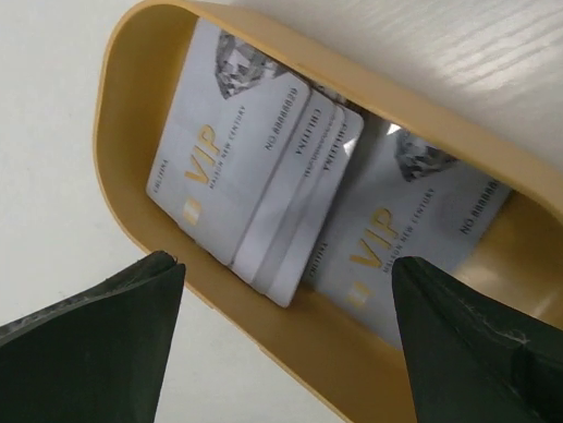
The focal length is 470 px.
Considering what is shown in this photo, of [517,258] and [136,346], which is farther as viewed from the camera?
[517,258]

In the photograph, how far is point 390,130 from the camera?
6.42 inches

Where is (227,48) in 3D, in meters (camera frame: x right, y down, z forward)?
(-0.021, -0.062, 0.179)

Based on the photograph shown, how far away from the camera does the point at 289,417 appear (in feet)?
0.785

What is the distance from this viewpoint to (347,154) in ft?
0.530

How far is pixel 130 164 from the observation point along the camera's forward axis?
0.216 meters

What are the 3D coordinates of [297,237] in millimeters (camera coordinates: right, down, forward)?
(7, 10, 183)

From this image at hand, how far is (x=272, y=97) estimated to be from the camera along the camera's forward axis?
0.564 ft

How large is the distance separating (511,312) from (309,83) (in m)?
0.102

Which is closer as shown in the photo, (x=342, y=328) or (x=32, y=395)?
(x=32, y=395)

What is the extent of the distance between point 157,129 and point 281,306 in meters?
0.100

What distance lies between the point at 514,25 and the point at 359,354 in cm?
12.9

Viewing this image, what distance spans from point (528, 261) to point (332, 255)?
7.2 cm

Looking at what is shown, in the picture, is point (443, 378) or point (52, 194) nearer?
point (443, 378)

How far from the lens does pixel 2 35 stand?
11.54 inches

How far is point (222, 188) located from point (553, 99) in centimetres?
12.4

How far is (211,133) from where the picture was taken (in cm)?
19.2

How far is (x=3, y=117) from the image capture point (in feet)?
1.044

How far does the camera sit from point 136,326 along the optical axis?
0.111 m

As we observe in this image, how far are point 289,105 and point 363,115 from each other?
0.027 m

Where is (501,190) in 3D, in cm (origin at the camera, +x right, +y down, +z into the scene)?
(7.0, -0.7, 14.7)

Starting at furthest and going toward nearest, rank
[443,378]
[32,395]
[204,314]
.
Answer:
1. [204,314]
2. [443,378]
3. [32,395]

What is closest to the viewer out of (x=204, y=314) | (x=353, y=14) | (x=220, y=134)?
(x=353, y=14)
